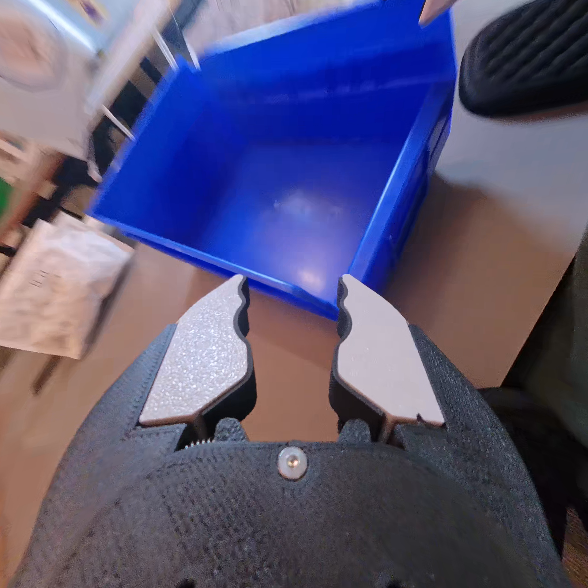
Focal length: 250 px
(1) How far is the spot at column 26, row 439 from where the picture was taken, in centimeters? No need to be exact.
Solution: About 43 cm
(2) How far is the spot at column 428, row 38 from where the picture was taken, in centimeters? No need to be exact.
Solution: About 17 cm
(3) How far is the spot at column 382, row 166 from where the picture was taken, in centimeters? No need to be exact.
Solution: About 25 cm
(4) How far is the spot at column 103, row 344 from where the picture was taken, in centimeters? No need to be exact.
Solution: About 42 cm
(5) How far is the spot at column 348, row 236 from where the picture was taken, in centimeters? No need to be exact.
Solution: About 25 cm
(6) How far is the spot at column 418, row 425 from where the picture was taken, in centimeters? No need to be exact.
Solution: About 6 cm
